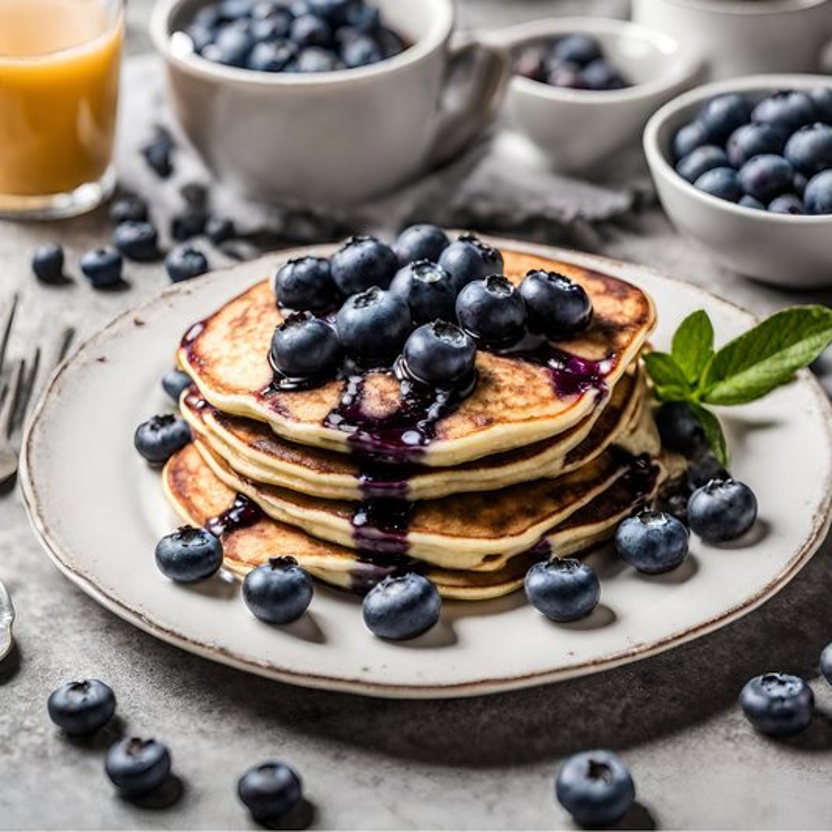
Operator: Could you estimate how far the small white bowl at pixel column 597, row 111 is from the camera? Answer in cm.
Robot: The camera is 54.1 centimeters from the small white bowl at pixel column 597, row 111.
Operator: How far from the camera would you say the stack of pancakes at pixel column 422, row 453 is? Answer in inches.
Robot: That's 14.3 inches.
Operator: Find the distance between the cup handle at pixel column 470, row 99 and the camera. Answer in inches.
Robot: Around 21.8 inches.
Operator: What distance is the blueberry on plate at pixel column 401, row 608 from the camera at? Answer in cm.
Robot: 34.9 centimeters from the camera.
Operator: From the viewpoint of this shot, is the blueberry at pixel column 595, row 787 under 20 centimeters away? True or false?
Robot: false
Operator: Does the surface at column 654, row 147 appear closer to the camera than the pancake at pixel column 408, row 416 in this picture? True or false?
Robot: false
